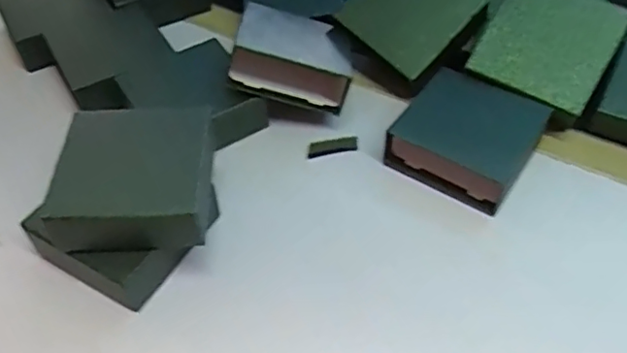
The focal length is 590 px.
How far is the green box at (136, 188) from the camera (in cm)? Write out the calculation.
Endpoints: (40, 210), (211, 210)
Real size ≈ 11.0 cm
Apparent size = 211 - 40 = 171 px
Depth = focal length × real size / apparent size = 590 × 11.0 / 171 = 38.0 cm
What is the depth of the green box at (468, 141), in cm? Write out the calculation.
Endpoints: (406, 108), (525, 165)
Real size ≈ 9.9 cm
Apparent size = √((525 - 406)² + (165 - 108)²) = 132 px
Depth = focal length × real size / apparent size = 590 × 9.9 / 132 = 44.2 cm
